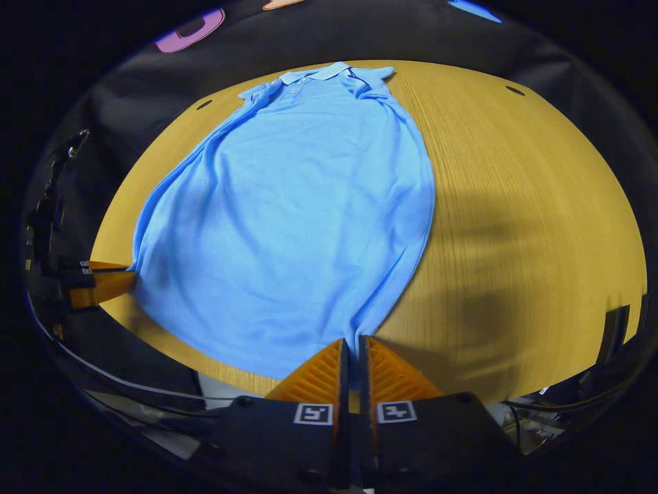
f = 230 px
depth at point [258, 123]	26.5 cm
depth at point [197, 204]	21.0 cm
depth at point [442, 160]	17.6 cm
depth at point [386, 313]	13.5 cm
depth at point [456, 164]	17.1 cm
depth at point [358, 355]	12.7 cm
